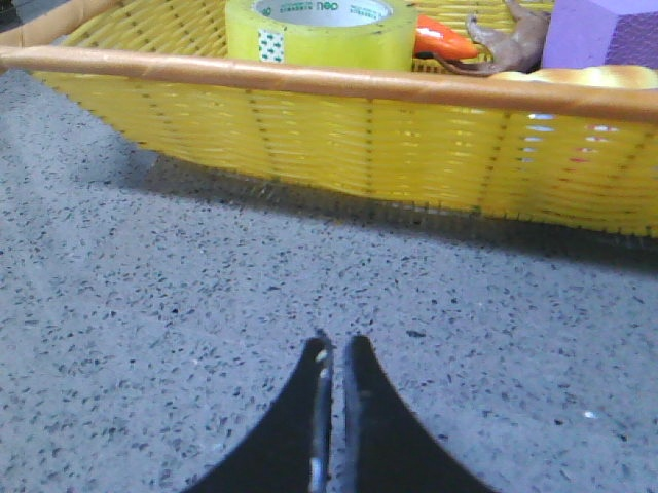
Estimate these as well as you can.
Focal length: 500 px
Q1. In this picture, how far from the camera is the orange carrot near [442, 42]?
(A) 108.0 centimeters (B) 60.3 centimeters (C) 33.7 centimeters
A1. (C)

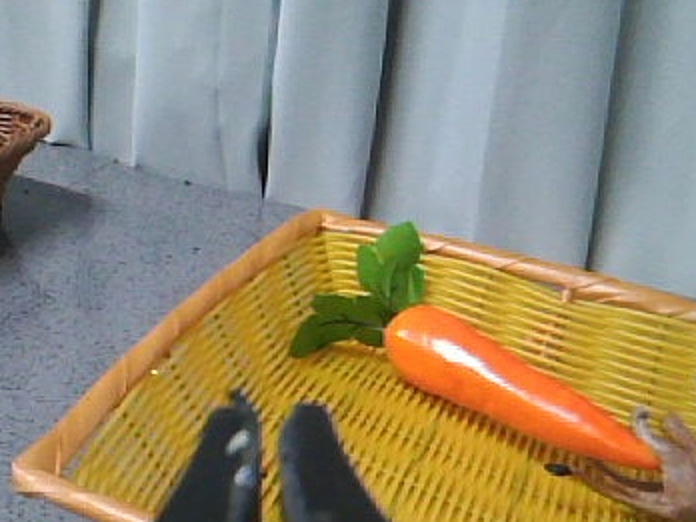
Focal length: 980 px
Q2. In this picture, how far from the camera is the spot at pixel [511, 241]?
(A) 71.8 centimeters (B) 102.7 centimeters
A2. (A)

